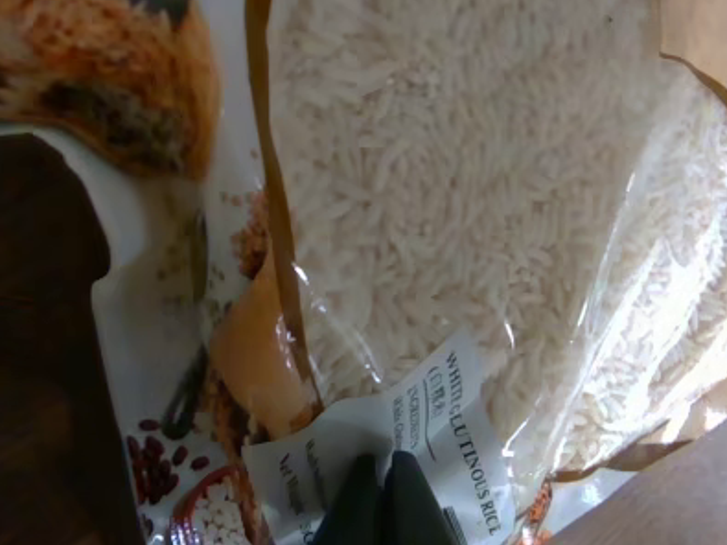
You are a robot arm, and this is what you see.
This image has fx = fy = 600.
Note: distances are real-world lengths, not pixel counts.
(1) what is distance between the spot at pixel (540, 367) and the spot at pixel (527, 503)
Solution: 2.8 cm
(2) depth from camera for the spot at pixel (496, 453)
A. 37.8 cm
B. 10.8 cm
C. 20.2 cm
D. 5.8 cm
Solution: B
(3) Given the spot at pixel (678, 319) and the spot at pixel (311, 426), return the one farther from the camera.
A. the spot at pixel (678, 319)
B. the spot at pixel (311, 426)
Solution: A
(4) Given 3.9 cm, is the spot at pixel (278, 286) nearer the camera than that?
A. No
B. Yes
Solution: A
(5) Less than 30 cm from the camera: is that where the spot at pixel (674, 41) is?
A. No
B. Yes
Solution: B
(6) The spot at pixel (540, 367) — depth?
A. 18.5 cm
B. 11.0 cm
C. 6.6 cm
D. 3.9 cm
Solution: B
